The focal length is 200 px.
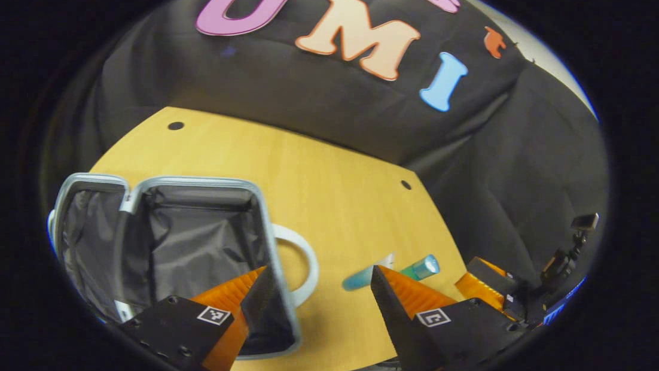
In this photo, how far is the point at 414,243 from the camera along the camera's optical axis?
1.536 ft

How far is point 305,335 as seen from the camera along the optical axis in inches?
8.00

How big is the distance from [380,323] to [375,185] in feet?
1.48

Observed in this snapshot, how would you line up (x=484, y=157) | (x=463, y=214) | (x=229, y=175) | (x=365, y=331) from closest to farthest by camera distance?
(x=365, y=331) → (x=229, y=175) → (x=484, y=157) → (x=463, y=214)

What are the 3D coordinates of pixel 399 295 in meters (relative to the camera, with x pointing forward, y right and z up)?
(0.090, 0.042, -0.073)

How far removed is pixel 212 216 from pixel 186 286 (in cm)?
14.0

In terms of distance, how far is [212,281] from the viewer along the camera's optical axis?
0.20m

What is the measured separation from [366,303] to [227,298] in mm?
301

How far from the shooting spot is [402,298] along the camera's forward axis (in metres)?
0.09

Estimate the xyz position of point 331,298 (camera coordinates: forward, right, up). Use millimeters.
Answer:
(274, 5, -219)

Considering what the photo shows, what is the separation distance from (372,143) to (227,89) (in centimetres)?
55.0

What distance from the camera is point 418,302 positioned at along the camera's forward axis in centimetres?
7.8

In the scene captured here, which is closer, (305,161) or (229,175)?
(229,175)

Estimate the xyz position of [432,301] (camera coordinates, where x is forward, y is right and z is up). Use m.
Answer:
(0.075, 0.057, -0.072)

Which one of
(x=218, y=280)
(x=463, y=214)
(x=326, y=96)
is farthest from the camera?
(x=463, y=214)

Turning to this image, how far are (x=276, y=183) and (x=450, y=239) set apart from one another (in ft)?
2.01

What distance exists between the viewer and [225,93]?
47.1 centimetres

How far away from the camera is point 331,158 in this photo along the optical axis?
60.9 cm

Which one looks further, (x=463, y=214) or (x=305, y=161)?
(x=463, y=214)

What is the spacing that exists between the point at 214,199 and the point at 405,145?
0.69m

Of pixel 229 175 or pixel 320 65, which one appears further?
pixel 320 65

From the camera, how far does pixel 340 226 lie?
41.3cm

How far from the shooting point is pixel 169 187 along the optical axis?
0.729 feet
